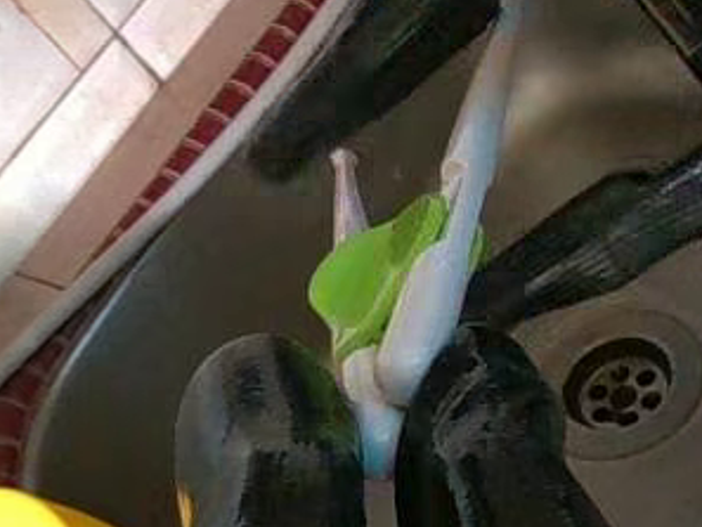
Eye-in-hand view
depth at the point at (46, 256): 49cm
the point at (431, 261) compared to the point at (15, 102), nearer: the point at (431, 261)
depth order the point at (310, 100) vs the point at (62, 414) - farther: the point at (62, 414)
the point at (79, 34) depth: 51cm
